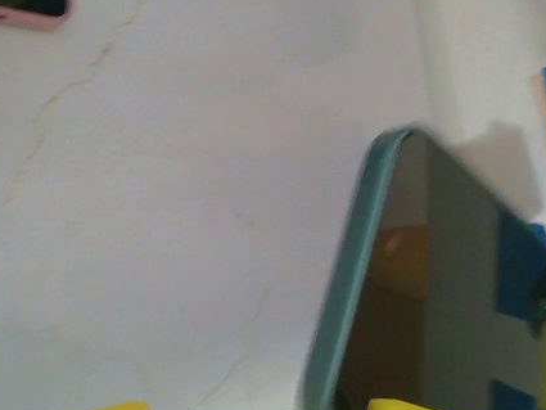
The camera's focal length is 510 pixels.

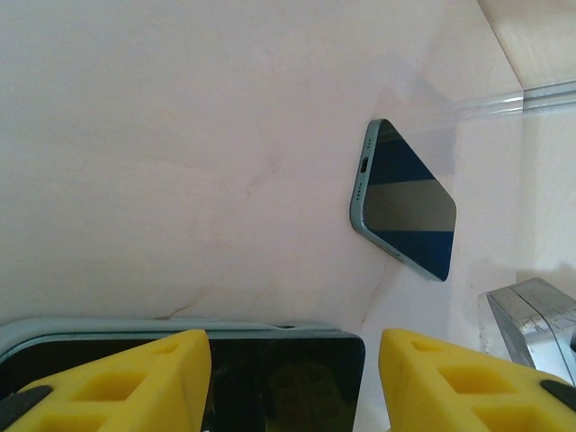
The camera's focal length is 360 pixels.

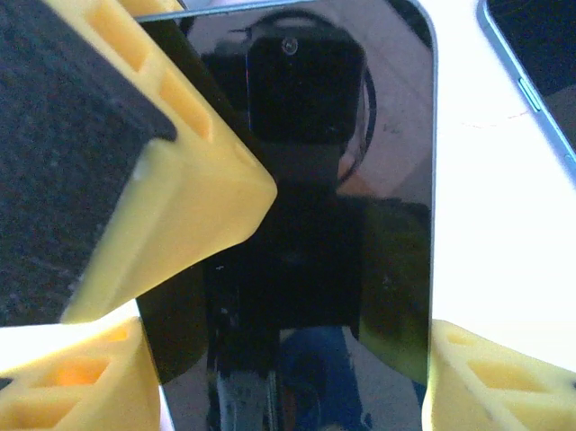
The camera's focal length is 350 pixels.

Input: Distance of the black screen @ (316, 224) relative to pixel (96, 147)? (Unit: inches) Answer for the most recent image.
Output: Around 2.0in.
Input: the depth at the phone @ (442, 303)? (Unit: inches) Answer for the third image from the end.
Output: Around 4.4in.
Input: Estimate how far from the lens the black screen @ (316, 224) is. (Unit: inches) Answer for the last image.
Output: Around 3.1in.
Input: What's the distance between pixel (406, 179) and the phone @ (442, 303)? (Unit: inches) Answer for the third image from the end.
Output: Around 1.2in.
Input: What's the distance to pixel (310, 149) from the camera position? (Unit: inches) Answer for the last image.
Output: Around 2.9in.
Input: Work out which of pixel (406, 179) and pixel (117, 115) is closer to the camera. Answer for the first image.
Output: Pixel (406, 179).
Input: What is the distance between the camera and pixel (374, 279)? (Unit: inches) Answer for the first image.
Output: Around 3.8in.
